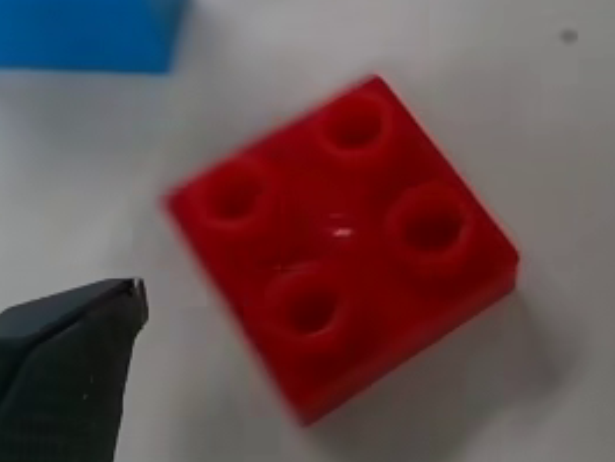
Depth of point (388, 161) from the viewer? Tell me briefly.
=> Roughly 10.8 centimetres.
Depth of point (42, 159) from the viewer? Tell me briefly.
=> Roughly 13.5 centimetres.
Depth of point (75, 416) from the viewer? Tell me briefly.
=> Roughly 8.4 centimetres.
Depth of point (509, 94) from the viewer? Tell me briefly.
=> Roughly 12.9 centimetres.
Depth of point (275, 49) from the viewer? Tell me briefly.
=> Roughly 13.6 centimetres.
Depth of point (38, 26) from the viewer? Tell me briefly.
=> Roughly 12.7 centimetres.
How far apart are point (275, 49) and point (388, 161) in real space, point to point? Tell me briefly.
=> Somewhere around 3.6 centimetres.
